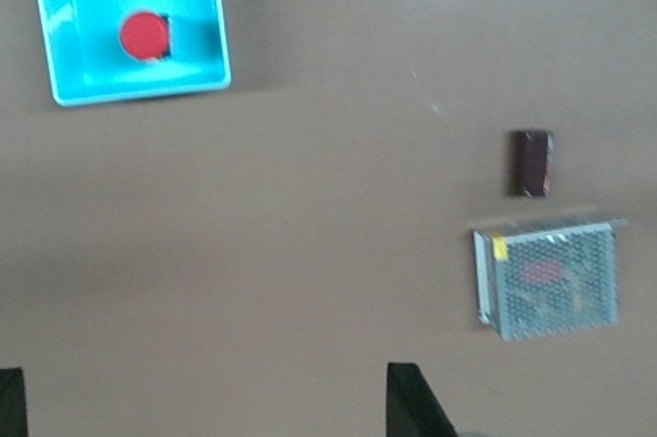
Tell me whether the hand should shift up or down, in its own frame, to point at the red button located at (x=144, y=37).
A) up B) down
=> A) up
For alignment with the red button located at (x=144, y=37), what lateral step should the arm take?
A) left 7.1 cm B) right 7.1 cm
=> A) left 7.1 cm
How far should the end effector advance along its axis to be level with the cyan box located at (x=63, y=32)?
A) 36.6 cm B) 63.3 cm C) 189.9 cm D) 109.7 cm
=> A) 36.6 cm
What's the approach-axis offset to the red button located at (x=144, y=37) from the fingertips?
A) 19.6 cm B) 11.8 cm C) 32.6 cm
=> C) 32.6 cm
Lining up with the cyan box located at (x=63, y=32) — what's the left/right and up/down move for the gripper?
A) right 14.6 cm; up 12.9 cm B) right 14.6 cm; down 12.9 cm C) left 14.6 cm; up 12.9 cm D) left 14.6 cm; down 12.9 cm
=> C) left 14.6 cm; up 12.9 cm
